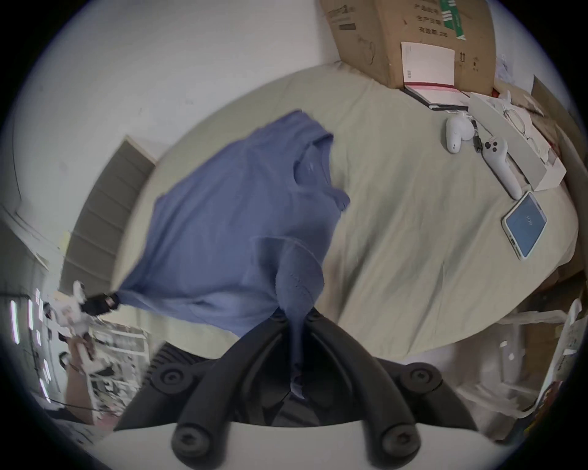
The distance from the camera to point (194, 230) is thirty-five centimetres.
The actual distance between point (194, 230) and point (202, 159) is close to thirty-three centimetres.
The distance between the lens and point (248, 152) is thirty-eight centimetres.
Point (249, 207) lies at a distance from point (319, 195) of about thirteen centimetres.
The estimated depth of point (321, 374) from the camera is six centimetres.
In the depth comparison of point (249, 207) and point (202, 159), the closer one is point (249, 207).
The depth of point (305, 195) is twenty-six centimetres.
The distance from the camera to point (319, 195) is twenty-five centimetres.
